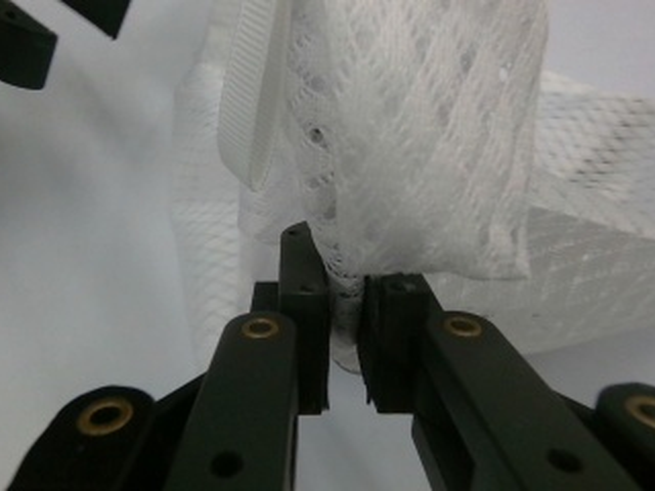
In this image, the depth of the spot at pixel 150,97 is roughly 267 millimetres.
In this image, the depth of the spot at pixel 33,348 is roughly 192 millimetres.
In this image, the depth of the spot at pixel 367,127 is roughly 75 millimetres.
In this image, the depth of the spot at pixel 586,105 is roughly 201 millimetres.
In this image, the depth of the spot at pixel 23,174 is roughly 250 millimetres.
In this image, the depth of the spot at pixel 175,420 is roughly 60 millimetres.
